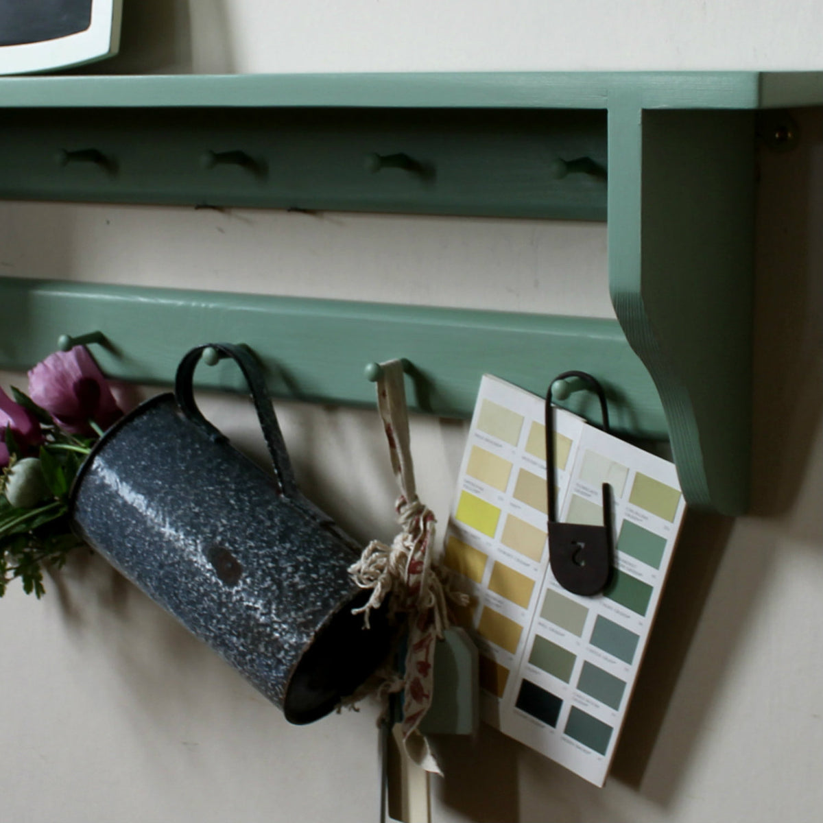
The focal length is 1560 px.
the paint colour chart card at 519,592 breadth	12 centimetres
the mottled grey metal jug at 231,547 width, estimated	10 centimetres
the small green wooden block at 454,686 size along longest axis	6 centimetres
